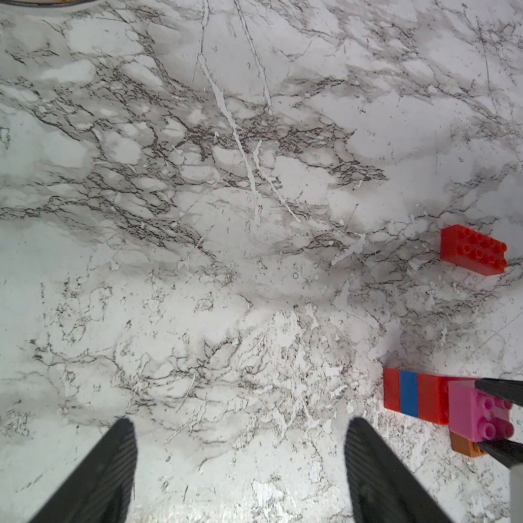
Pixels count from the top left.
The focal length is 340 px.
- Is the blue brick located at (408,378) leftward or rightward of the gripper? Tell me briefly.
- Right, no doubt.
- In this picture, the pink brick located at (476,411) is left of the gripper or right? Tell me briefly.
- Going by the photo, right.
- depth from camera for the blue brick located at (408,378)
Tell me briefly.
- 26.9 centimetres, roughly.
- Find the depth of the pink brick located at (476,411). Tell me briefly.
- Close to 21.3 centimetres.
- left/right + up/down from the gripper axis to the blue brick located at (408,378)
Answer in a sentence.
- Go 13.7 centimetres right and 12.3 centimetres down.
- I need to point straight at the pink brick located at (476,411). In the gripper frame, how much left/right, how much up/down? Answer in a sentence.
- Shift 15.1 centimetres right and 9.7 centimetres down.
